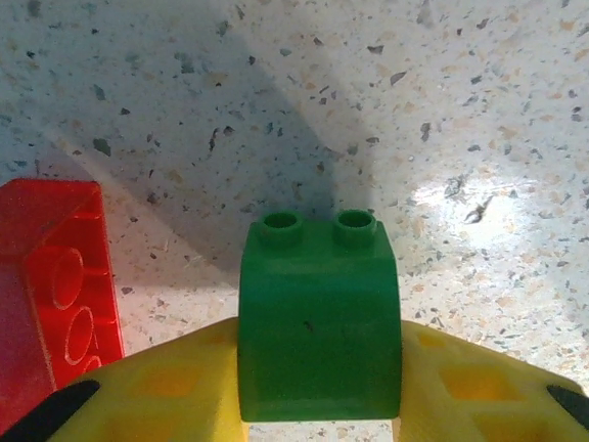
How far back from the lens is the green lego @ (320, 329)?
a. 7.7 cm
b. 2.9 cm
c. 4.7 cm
a. 7.7 cm

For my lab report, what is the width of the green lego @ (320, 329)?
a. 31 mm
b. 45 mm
a. 31 mm

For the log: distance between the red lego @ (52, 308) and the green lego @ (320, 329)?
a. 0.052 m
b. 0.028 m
a. 0.052 m

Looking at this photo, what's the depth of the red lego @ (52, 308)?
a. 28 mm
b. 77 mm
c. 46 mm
b. 77 mm

